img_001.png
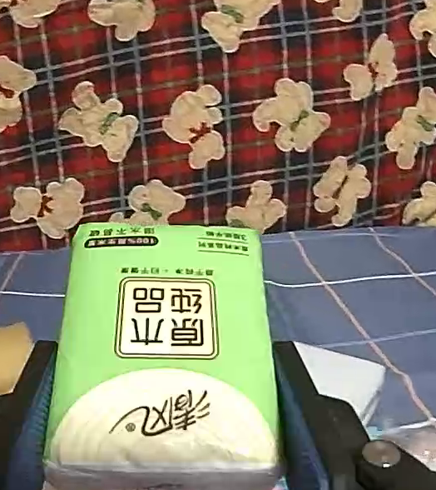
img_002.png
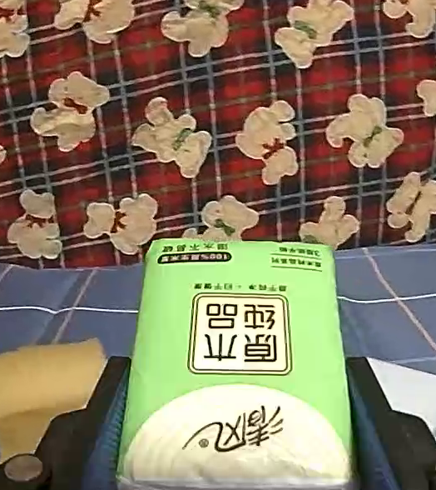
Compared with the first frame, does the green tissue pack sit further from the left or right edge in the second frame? left
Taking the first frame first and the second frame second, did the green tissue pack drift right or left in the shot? right
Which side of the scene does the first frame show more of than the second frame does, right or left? right
